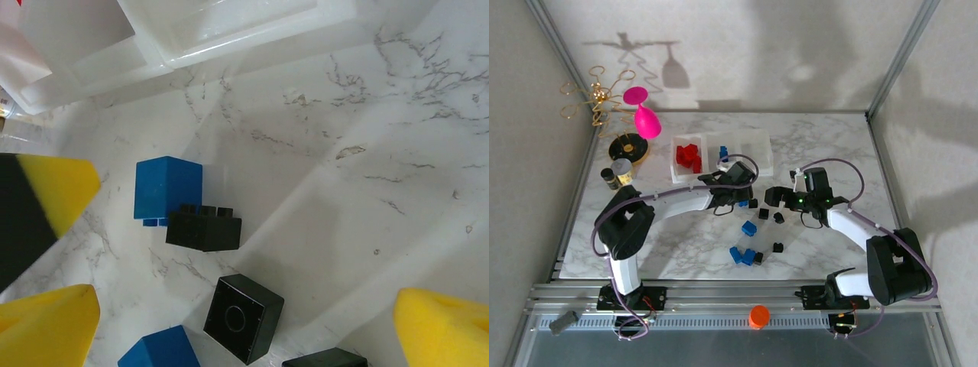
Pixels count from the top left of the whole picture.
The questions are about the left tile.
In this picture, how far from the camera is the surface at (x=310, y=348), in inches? 5.9 in
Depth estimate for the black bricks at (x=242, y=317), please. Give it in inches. 5.9 in
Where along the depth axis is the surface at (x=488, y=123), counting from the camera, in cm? 12.0 cm
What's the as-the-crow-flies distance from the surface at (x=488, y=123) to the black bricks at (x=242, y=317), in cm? 13.8 cm
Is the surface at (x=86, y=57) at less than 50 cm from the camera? Yes
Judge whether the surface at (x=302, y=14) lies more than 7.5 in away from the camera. No
